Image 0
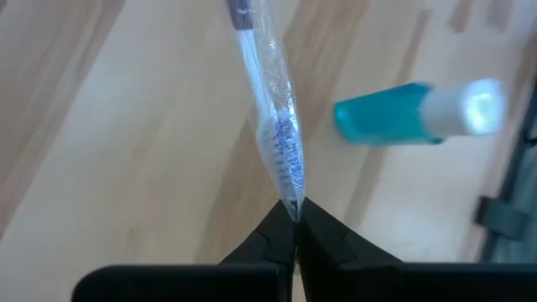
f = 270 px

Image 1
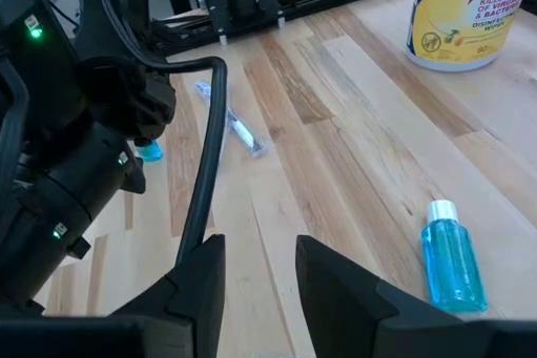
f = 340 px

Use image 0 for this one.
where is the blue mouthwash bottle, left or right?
right
